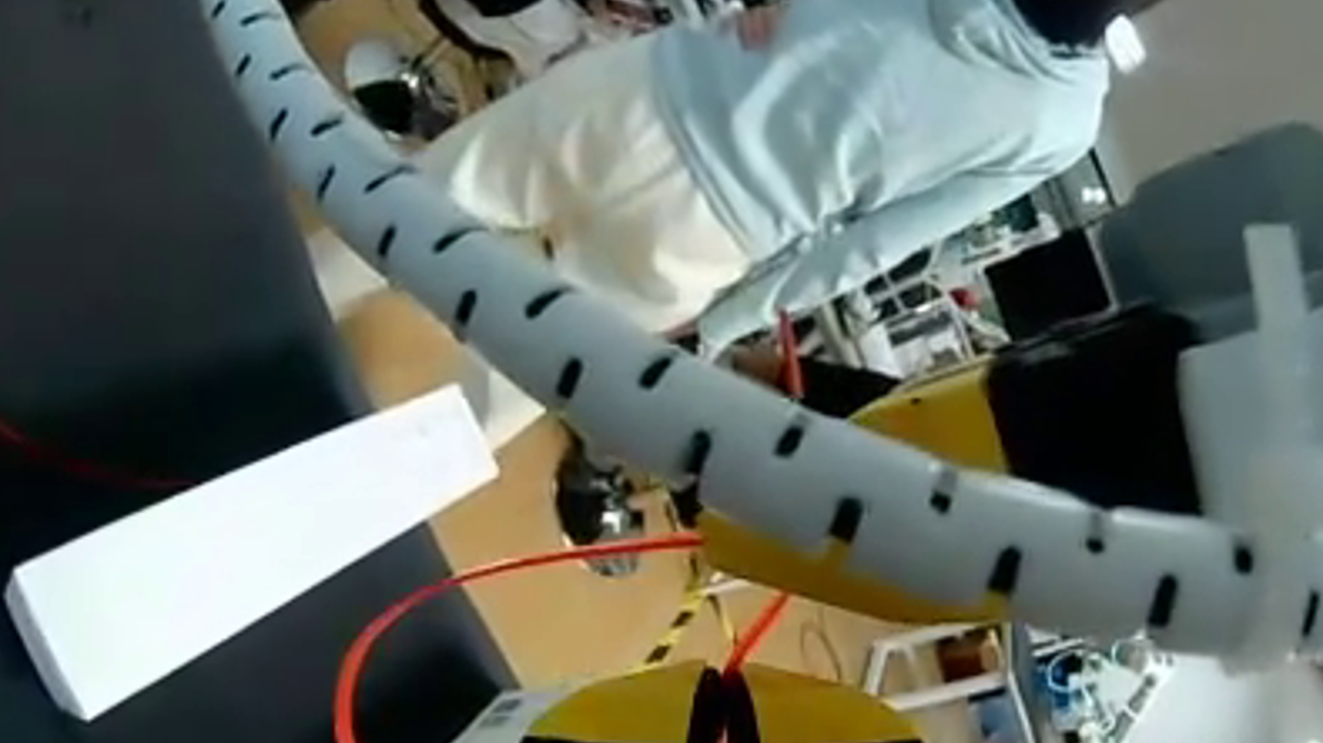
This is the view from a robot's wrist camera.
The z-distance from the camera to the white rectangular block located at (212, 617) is 21.5 cm.
